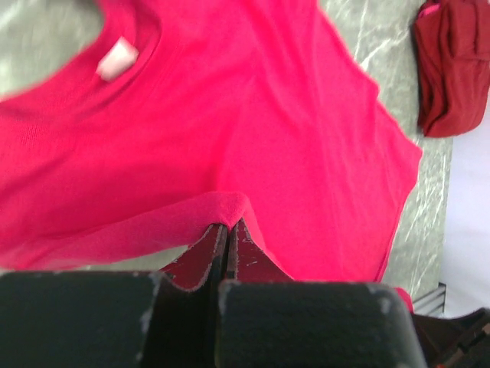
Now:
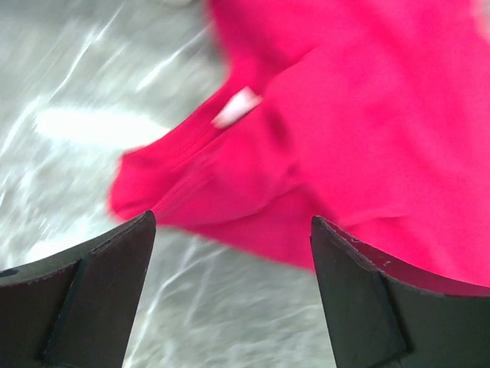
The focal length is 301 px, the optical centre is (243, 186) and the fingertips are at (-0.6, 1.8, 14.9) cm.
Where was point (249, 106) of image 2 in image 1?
[129, 58]
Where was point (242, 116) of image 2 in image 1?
[126, 70]
